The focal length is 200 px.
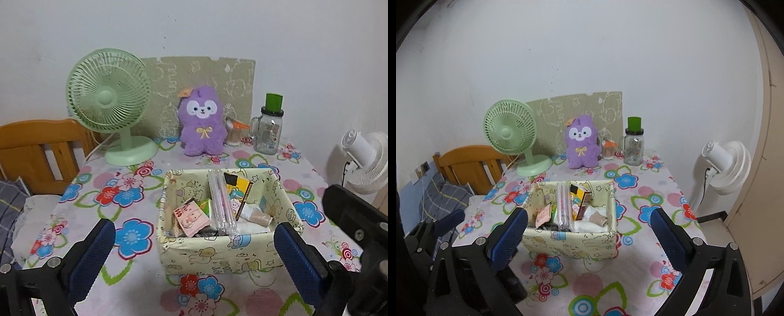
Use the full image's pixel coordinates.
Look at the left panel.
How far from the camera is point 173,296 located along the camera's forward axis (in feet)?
0.773

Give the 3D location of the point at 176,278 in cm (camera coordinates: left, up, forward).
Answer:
(2.7, -18.3, 26.2)

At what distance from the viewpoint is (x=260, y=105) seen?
0.667 m

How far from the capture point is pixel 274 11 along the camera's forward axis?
494 mm

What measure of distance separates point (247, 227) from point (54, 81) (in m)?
0.768

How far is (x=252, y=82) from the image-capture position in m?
0.626

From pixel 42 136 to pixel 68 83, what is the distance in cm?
41.8

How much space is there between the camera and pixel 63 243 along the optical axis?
29.7cm

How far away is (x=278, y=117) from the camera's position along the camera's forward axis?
0.538m

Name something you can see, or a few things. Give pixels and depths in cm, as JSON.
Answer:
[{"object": "cotton-swab holder", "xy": [233, 132], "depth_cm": 62.4}, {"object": "pale yellow fabric box", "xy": [223, 250], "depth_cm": 22.3}, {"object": "wooden bed headboard", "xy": [27, 151], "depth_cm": 65.6}, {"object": "green desk fan", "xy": [111, 103], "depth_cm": 41.4}, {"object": "purple plush toy", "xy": [202, 125], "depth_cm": 56.6}]

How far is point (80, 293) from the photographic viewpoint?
0.061 meters

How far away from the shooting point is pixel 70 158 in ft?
2.270

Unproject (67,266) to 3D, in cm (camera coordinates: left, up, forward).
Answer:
(5.4, -4.5, 6.2)

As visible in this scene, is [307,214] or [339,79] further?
[339,79]

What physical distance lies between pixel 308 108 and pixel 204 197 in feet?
1.954

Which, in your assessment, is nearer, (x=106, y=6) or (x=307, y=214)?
(x=307, y=214)

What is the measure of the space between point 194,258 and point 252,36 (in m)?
0.642
